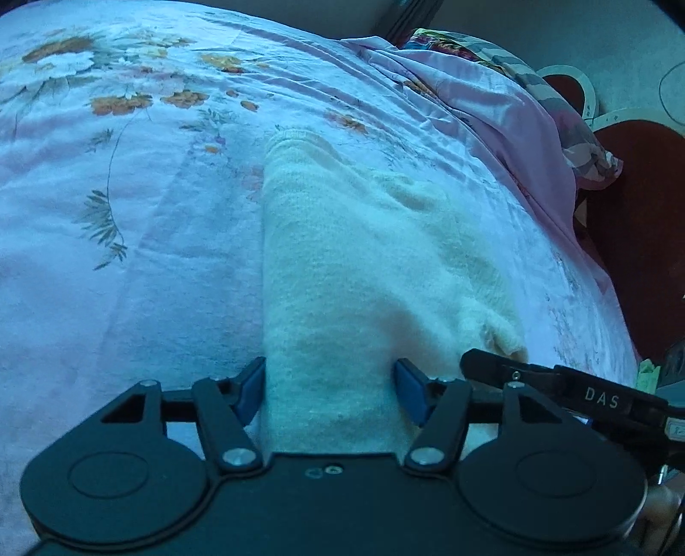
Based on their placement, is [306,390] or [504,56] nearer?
[306,390]

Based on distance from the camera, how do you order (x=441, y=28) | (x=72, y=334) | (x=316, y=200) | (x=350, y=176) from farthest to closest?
(x=441, y=28), (x=350, y=176), (x=316, y=200), (x=72, y=334)

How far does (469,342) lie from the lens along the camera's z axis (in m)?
0.198

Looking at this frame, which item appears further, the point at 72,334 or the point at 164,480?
the point at 72,334

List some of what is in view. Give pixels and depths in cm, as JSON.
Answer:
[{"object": "bunched lilac cover", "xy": [492, 111], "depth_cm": 57.1}, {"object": "cream knitted garment", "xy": [367, 265], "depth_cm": 17.7}, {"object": "bed", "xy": [128, 223], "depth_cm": 15.5}]

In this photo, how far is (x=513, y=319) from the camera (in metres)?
0.216

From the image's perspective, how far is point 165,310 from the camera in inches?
5.54

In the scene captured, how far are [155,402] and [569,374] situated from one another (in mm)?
194

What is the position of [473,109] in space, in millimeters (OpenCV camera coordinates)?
(316, -411, 591)

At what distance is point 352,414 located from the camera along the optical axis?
0.419ft

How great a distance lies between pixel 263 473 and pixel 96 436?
0.043 metres

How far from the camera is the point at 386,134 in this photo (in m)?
0.395

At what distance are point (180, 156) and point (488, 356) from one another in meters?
0.252

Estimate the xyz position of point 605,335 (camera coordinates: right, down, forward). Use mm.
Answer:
(595, 101, 505)

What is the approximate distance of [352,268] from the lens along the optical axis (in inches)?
6.65

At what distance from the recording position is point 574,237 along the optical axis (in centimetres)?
68.6

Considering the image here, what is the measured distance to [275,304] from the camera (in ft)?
0.505
